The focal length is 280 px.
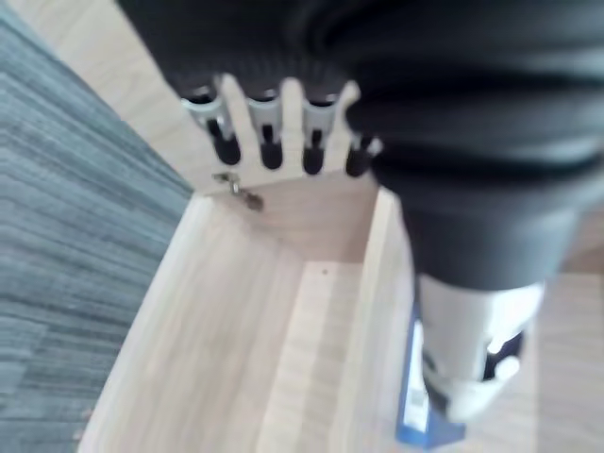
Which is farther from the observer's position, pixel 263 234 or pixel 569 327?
pixel 263 234

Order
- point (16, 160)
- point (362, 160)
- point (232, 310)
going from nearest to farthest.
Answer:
point (362, 160)
point (16, 160)
point (232, 310)

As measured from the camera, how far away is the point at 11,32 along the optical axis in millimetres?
400

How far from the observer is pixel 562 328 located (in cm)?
46.5

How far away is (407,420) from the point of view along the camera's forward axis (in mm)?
341

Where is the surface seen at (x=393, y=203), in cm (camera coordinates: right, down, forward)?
(9.6, -3.4, 33.7)

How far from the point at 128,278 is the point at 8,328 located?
16.7 cm

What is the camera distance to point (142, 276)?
1.782 ft

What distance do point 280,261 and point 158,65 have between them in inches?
26.38

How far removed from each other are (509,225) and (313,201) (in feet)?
1.43

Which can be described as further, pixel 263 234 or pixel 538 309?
pixel 263 234

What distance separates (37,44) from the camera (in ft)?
1.39

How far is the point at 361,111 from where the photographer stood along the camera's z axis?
0.183ft

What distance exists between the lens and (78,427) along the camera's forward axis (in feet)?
1.51

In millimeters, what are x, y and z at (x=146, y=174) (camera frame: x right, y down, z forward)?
(-316, -111, 550)

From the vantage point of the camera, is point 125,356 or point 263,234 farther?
point 263,234

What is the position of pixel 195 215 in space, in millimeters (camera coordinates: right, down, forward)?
(-237, -34, 586)

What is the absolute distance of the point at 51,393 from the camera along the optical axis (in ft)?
1.43

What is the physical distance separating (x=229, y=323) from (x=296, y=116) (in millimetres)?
465

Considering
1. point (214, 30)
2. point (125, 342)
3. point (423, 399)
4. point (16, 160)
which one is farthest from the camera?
point (125, 342)

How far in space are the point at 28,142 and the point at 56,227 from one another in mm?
130

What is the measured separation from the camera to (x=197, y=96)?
0.322ft

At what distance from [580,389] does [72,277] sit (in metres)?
0.81
